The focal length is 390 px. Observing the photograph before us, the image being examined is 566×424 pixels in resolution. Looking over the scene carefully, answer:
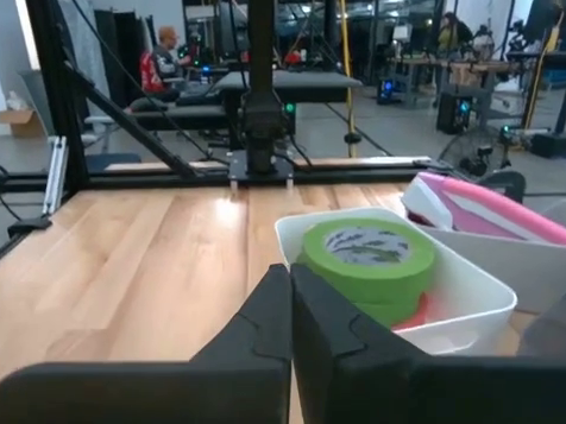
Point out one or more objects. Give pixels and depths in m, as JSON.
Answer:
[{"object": "pink stapler", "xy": [480, 213], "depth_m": 0.406}]

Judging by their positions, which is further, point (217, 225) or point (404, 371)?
point (217, 225)

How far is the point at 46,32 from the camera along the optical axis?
0.611 meters

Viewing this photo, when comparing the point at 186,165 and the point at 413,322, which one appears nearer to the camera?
the point at 413,322

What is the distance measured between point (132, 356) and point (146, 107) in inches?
41.81

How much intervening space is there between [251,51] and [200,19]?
411.6cm

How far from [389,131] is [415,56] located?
92.8 cm

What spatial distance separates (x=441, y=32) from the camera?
4.421 meters

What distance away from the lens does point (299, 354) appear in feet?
0.278

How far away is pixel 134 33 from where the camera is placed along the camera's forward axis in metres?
4.045

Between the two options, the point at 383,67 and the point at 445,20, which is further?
the point at 383,67

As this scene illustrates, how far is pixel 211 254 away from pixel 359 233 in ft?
0.682

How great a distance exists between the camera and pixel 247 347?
6.1cm

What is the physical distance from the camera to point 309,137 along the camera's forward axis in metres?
3.861

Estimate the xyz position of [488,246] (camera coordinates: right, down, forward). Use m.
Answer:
(0.196, 0.033, 0.385)

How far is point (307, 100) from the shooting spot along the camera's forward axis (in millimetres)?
1240

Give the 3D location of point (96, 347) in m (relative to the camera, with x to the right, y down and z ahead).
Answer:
(-0.173, 0.126, 0.342)

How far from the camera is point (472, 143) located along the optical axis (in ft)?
8.844
